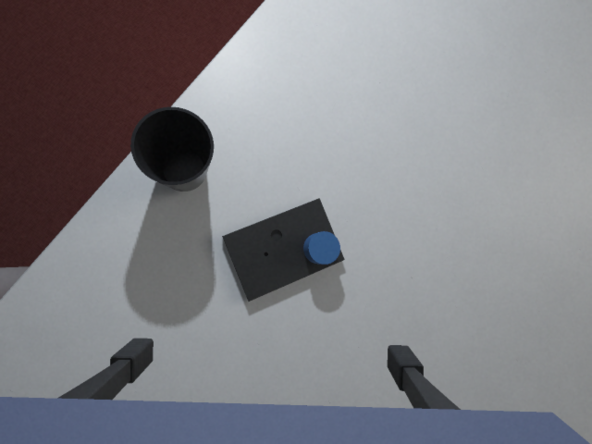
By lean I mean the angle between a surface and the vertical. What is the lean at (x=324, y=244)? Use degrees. 90
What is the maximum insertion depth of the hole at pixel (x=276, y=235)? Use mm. 4
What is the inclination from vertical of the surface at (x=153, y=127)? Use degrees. 7
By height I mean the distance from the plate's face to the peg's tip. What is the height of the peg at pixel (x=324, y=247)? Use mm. 29
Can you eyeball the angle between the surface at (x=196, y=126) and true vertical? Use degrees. 7
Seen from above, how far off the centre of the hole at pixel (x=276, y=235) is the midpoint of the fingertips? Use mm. 78
